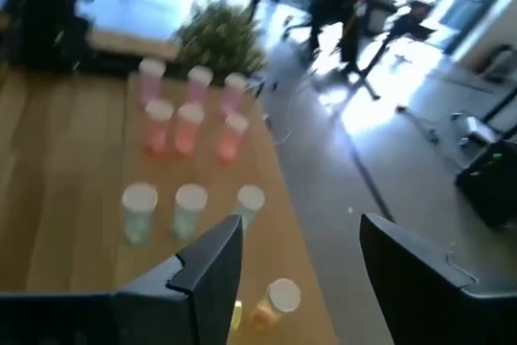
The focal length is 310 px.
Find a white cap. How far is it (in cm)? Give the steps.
Position in the image: (284, 291)
Edge pixels: (268, 295), (300, 295)
Apparent size = 300 - 268 = 32 px
Actual size: about 2.6 cm
Distance = focal length * actual size / apparent size = 310 * 2.6 / 32 = 25.2 cm
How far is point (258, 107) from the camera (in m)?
0.515
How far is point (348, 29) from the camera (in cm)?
277.0
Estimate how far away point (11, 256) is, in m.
0.371
